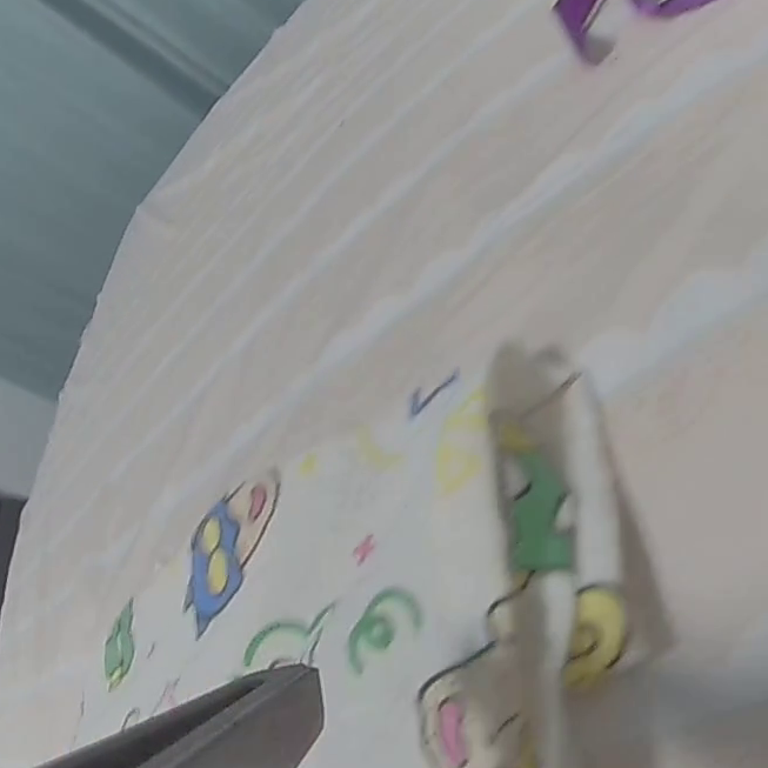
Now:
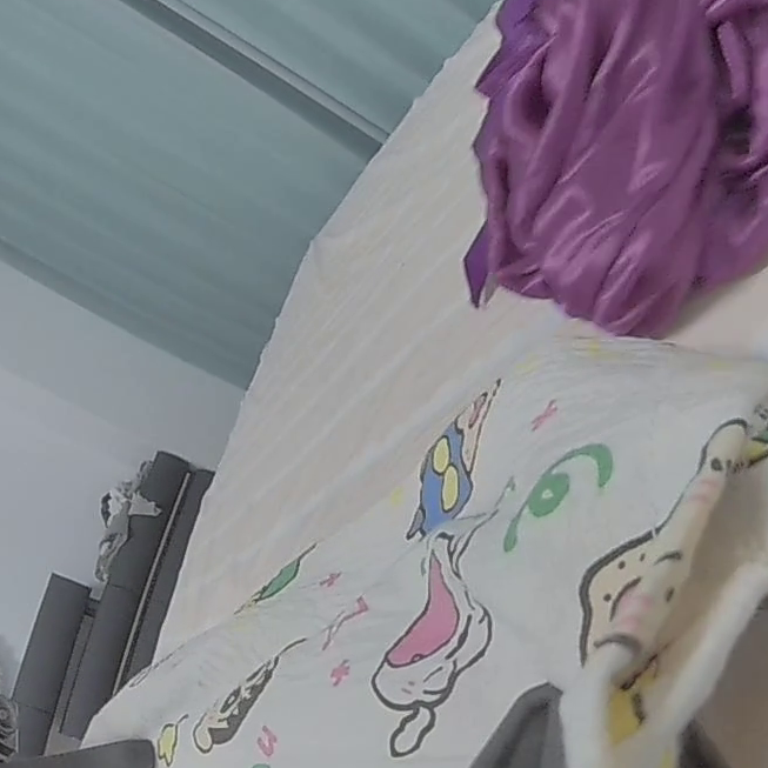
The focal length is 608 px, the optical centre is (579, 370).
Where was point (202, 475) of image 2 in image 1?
[12, 504]
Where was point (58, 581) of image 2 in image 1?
out of view
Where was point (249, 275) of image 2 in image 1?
[66, 265]
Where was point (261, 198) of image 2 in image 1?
[84, 170]
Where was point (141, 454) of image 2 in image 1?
out of view
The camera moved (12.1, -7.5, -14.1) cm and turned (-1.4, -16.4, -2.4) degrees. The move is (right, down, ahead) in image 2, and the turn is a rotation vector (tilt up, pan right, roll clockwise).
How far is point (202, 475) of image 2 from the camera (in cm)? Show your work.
In image 1: (12, 504)
Lens distortion: too large to triangulate
Depth by eye ≈ 229.7 cm
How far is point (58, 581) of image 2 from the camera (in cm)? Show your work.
In image 1: out of view, so can't triangulate
Depth by eye ≈ 180.6 cm
